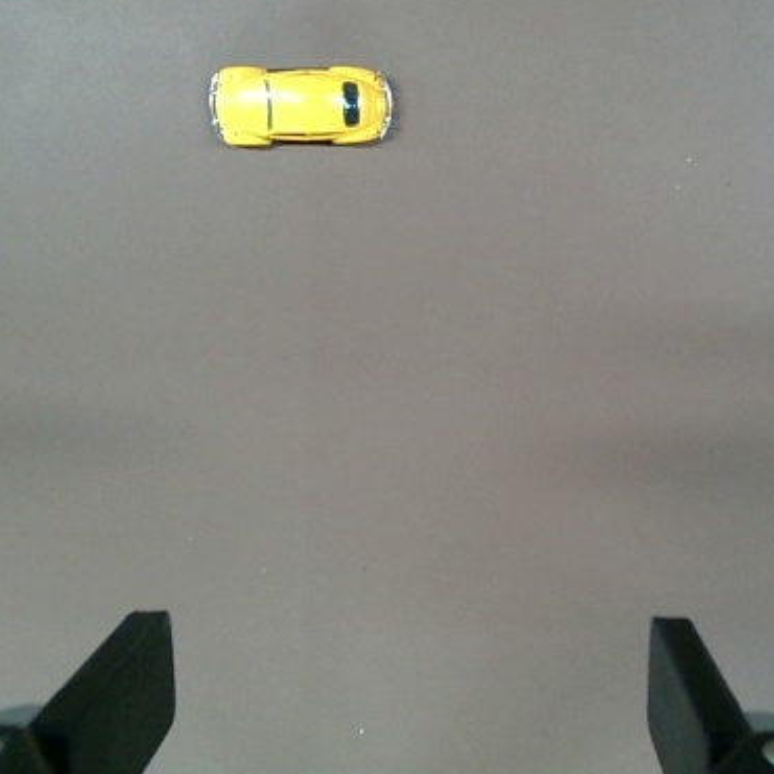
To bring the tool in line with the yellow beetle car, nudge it left.
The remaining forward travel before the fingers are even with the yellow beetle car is 13.5 inches.
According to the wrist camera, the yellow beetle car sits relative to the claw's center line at 6.4 inches up.
